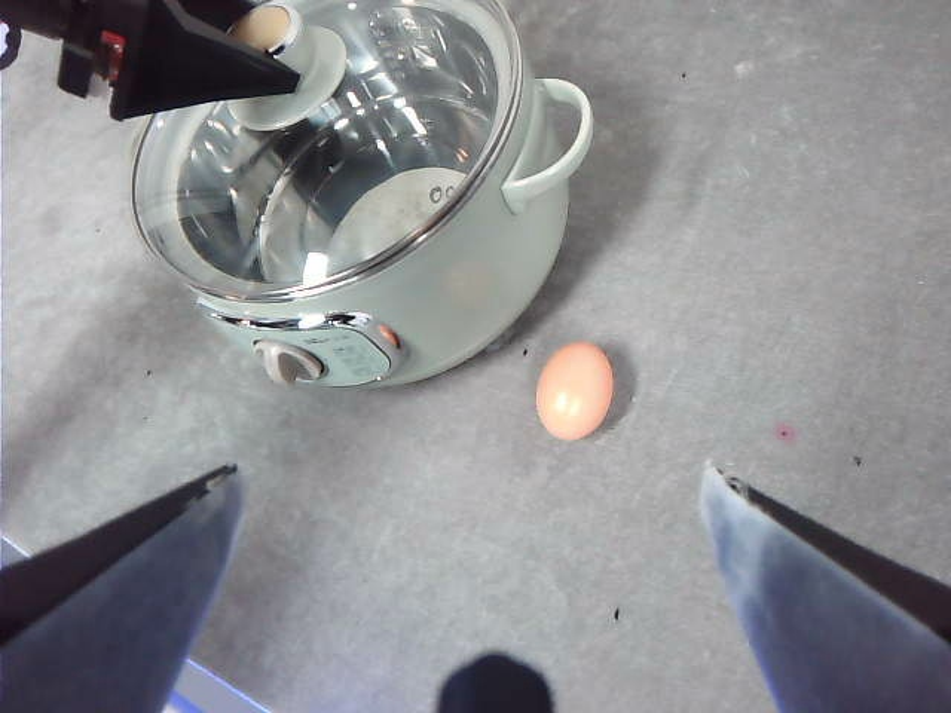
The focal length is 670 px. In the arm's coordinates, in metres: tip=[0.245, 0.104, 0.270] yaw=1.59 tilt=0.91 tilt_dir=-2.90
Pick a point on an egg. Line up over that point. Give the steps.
Egg: at (575, 382)
Spot straight below the gripper: (616, 632)
Offset right in the image ≈ -0.007 m
Offset up in the image ≈ 0.123 m
Image right, in the arm's axes = (cos(yaw), sin(yaw)) = (cos(1.59), sin(1.59)) = (-0.019, 1.000)
Image up, in the arm's axes = (-sin(yaw), cos(yaw)) = (-1.000, -0.019)
Move = offset right * image right + offset up * image up = -0.007 * (-0.019, 1.000) + 0.123 * (-1.000, -0.019) = (-0.123, -0.009) m
Goal = tip + move = (0.245, 0.104) + (-0.123, -0.009) = (0.122, 0.095) m
Length of the move = sqrt((-0.123)^2 + (-0.009)^2) = 0.123 m
Lined up to begin with (within 0.02 m)? 0.123 >= 0.02, so no
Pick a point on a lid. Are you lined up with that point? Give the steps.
Lid: at (272, 196)
Spot straight below the gripper: (616, 632)
Offset right in the image ≈ -0.203 m
Offset up in the image ≈ 0.275 m
Image right, in the arm's axes = (cos(yaw), sin(yaw)) = (cos(1.59), sin(1.59)) = (-0.019, 1.000)
Image up, in the arm's axes = (-sin(yaw), cos(yaw)) = (-1.000, -0.019)
Move = offset right * image right + offset up * image up = -0.203 * (-0.019, 1.000) + 0.275 * (-1.000, -0.019) = (-0.271, -0.208) m
Goal = tip + move = (0.245, 0.104) + (-0.271, -0.208) = (-0.026, -0.104) m
Length of the move = sqrt((-0.271)^2 + (-0.208)^2) = 0.342 m
Lined up (within 0.02 m)? 0.342 >= 0.02, so no
